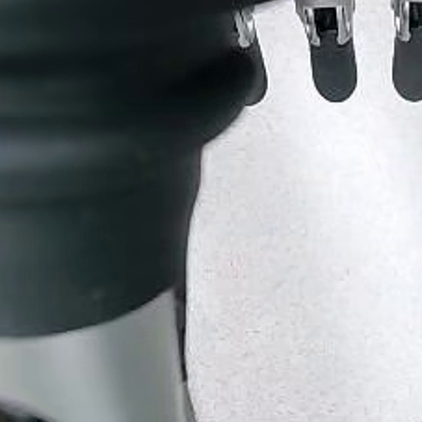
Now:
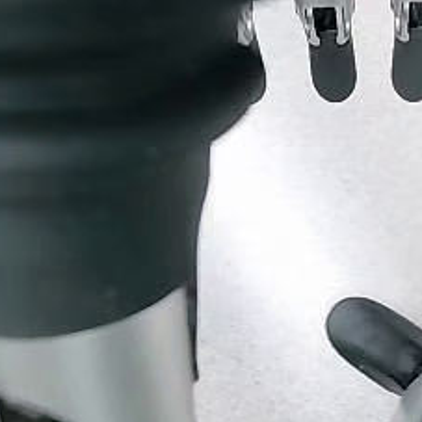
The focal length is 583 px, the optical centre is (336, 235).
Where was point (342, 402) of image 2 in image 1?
out of view
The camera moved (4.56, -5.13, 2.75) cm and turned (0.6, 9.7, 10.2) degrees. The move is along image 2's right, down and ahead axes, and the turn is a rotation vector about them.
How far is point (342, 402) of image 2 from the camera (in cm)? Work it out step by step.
Same point in image 1: out of view, so can't triangulate
Depth by eye ≈ 55.9 cm
